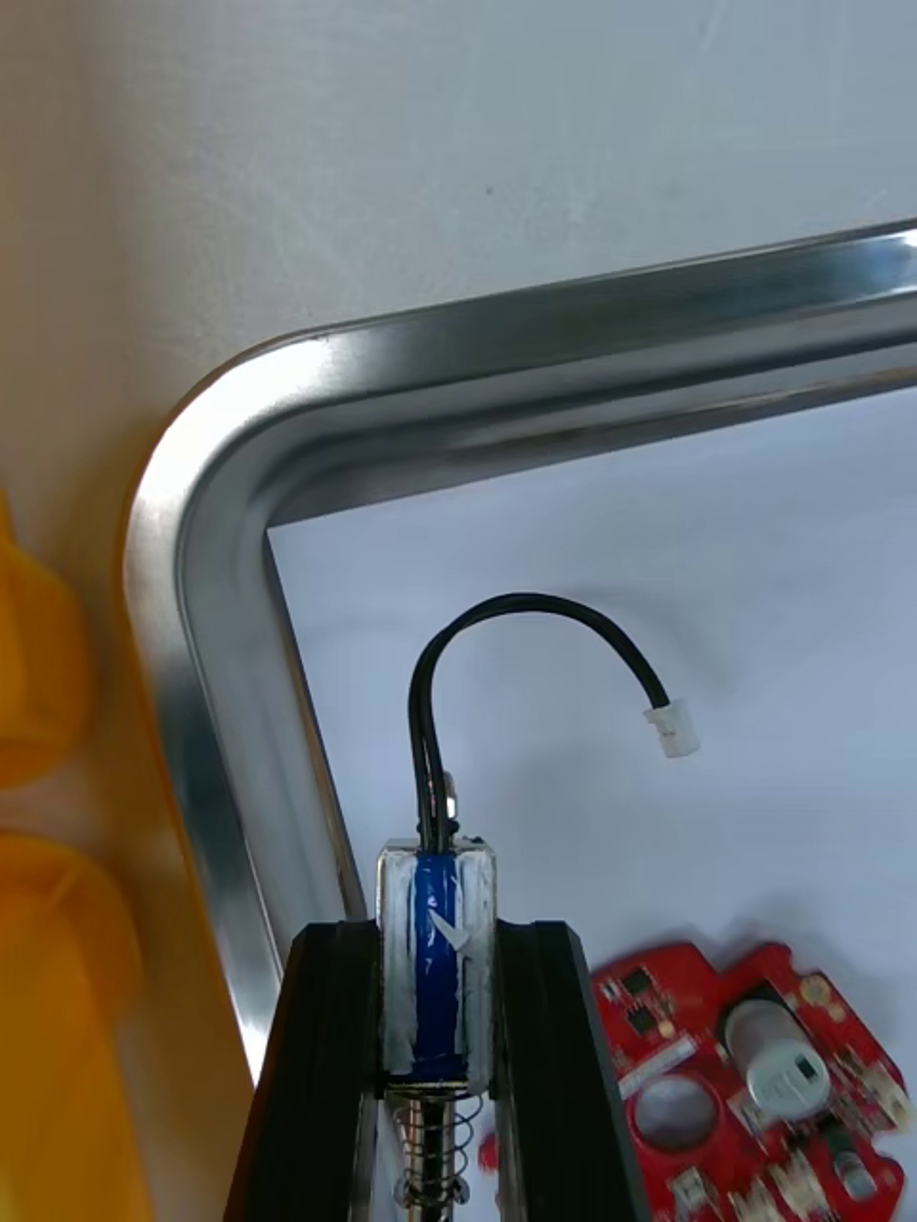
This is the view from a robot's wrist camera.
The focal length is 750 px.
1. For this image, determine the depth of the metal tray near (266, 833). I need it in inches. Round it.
5 in
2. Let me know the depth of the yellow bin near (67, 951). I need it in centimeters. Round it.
13 cm
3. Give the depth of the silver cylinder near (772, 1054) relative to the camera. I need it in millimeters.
149 mm
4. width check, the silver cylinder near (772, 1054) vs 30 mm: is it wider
No
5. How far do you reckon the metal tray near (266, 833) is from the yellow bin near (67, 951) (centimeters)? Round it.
4 cm
